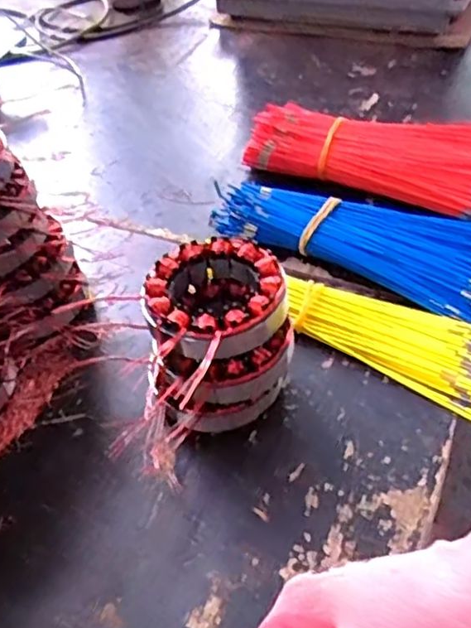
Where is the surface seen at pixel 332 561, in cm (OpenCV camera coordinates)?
(5.3, 13.6, 36.1)

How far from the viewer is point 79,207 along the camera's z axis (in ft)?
1.97

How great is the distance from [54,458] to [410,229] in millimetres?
319

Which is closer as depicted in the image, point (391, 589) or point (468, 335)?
point (391, 589)

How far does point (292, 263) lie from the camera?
0.53 m

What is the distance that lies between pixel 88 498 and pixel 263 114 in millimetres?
387

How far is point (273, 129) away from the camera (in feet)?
1.95

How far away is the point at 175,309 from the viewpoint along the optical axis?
37.2 cm

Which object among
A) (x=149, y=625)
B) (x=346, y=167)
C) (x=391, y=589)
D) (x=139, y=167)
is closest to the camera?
(x=391, y=589)

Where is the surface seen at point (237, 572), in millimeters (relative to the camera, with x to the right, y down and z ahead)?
(1, 143, 361)

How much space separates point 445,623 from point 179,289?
23.7cm

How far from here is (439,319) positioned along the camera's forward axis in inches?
18.20

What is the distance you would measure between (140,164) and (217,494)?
374 millimetres

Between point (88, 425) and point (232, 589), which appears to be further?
point (88, 425)

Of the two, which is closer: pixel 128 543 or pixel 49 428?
pixel 128 543

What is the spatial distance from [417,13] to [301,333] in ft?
1.71

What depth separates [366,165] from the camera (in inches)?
22.12

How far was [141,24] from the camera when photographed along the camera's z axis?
3.029ft

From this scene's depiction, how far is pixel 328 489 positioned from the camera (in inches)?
15.40

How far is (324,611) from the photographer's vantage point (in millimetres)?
271

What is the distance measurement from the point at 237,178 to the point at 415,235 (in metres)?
0.20

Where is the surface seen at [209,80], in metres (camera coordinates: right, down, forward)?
(-0.033, -0.297, 0.808)

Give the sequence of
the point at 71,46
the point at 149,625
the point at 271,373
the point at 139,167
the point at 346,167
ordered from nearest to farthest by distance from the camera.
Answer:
the point at 149,625, the point at 271,373, the point at 346,167, the point at 139,167, the point at 71,46
